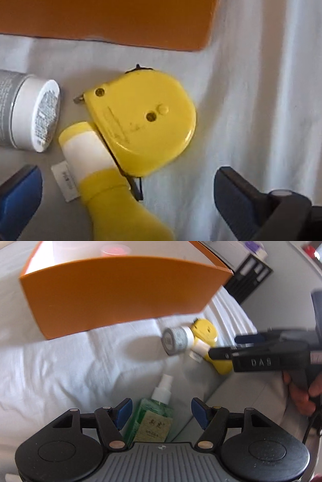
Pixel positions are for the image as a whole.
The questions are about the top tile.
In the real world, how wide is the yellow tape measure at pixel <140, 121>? 0.047 meters
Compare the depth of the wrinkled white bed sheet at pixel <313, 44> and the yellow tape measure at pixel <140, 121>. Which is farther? The wrinkled white bed sheet
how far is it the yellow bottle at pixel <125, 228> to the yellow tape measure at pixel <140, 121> 0.053 meters
